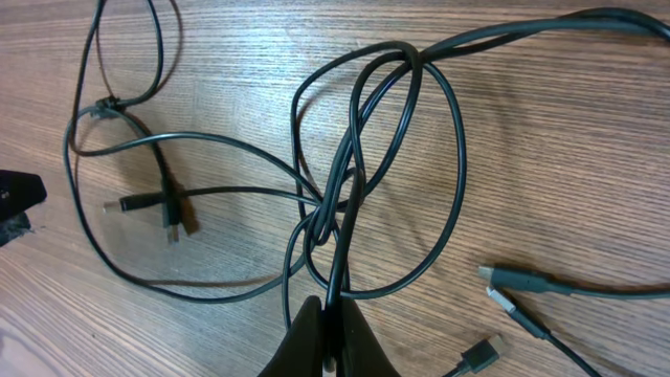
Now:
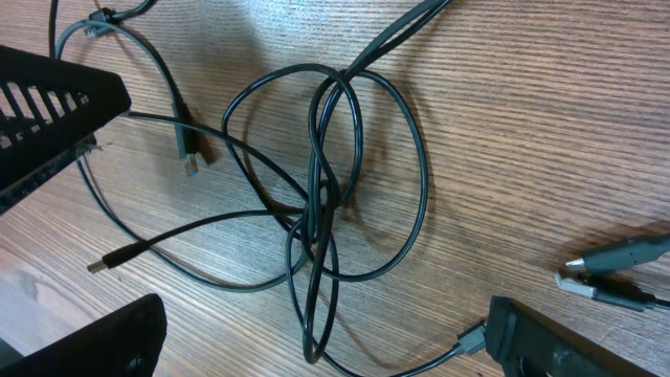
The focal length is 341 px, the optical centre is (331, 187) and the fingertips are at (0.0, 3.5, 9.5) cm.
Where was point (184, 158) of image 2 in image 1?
[167, 227]
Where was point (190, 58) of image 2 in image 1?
[180, 143]
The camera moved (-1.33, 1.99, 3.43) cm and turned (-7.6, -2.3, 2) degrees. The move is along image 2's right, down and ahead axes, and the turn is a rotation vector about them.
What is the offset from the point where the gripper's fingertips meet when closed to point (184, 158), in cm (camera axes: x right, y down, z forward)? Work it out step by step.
Same point in image 1: (167, 227)
Lens distortion: small
Corrected for the turn = (167, 227) rotated by (7.6, 2.3, -2) degrees = (185, 187)
Disparity in y = 187 − 158 = 29 px
Pixels from centre = 187 − 187 = 0 px
Depth = (focal length × move down − pixels from centre × move ahead) / disparity = (341 × 1.99 − 0 × 3.43) / 29 = (678.59 − 0) / 29 = 678.59 / 29 = 23.4 cm
Right of the camera = (x − centre x) × depth / focal length = (184 − 331) × 23.4 / 341 = -10.1 cm
Down from the camera = (y − centre y) × depth / focal length = (158 − 187) × 23.4 / 341 = -2.0 cm
Offset = (right, down, depth) − fingertips = (-10.1, -2.0, 23.4) − (0.0, 3.5, 9.5) = (-10.1, -5.5, 13.9) cm
If I closed now, would that point be between the fingertips? no
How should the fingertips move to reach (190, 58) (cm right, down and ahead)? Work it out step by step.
Same point in image 1: (180, 143)
Lens distortion: small
Corrected for the turn = (180, 143) rotated by (7.6, 2.3, -2) degrees = (190, 102)
Disparity in y = 102 − 58 = 44 px
Pixels from centre = 102 − 187 = -85 px
Depth = (focal length × move down − pixels from centre × move ahead) / disparity = (341 × 1.99 − (-85) × 3.43) / 44 = (678.59 − (-291.55)) / 44 = 970.14 / 44 = 22.0 cm
Right of the camera ≈ -9.3 cm
Down from the camera ≈ -8.5 cm
Offset = (right, down, depth) − fingertips = (-9.3, -8.5, 22.0) − (0.0, 3.5, 9.5) = (-9.3, -12.0, 12.5) cm
If I closed now, would that point be between the fingertips? no
